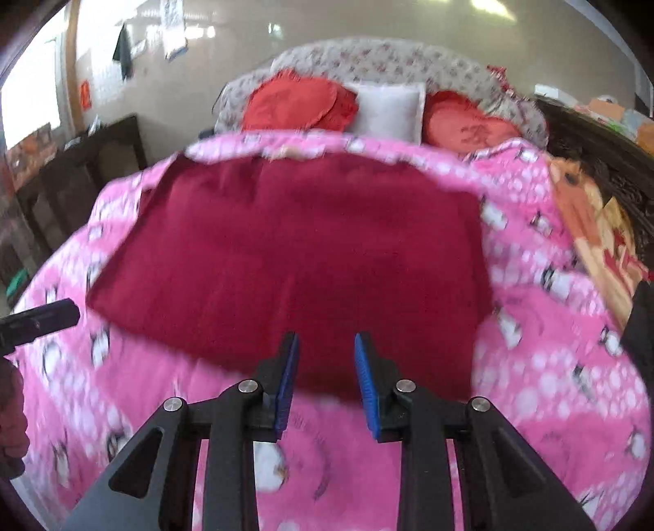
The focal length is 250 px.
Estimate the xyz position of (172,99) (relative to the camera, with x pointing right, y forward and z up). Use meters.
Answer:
(-0.945, 1.033, 1.066)

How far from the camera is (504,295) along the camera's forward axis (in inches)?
7.93

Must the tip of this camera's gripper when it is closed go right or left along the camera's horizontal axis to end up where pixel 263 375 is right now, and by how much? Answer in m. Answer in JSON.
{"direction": "left", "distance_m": 0.024}

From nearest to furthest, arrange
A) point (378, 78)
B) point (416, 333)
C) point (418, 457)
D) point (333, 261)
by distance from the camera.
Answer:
1. point (418, 457)
2. point (416, 333)
3. point (333, 261)
4. point (378, 78)

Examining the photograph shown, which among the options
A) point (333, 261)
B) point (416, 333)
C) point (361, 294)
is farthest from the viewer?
point (333, 261)

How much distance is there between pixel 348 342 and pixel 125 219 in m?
0.398

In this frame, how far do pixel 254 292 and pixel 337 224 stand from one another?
0.288ft

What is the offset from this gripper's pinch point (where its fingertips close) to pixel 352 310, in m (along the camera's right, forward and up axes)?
(0.015, 0.037, 0.013)

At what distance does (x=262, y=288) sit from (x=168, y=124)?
5.511ft

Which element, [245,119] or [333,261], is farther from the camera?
[245,119]

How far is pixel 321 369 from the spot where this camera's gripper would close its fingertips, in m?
0.028

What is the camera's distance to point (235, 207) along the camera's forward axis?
0.832 ft

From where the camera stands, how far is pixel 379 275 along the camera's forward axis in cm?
17.6

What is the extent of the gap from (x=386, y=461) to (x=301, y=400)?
0.064 meters

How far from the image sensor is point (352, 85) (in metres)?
0.643

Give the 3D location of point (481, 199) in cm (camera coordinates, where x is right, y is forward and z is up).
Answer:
(17.5, 24.0, 8.5)

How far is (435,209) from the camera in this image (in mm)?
199

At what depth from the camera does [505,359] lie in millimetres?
159

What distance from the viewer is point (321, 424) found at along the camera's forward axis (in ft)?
0.425

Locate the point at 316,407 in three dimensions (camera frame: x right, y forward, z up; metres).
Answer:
(-0.007, 0.137, -0.081)

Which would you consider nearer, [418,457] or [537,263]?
[418,457]

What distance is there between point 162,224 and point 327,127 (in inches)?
20.34

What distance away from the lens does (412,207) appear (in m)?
0.204

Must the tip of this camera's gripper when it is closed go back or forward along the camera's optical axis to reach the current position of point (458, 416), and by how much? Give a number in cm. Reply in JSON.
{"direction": "back", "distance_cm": 6.5}

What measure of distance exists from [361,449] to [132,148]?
208.1 cm

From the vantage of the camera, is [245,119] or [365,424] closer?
[365,424]

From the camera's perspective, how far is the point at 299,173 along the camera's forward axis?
10.03 inches
